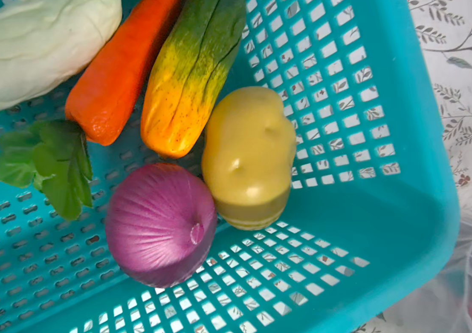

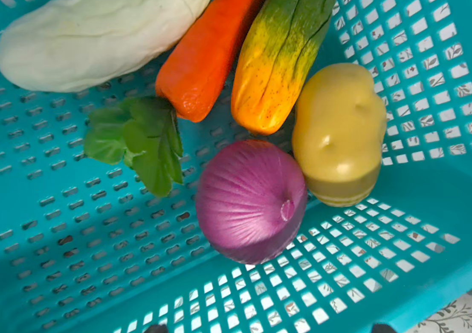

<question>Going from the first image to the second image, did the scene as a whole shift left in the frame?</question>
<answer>No.</answer>
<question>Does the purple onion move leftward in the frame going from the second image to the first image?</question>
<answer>Yes.</answer>
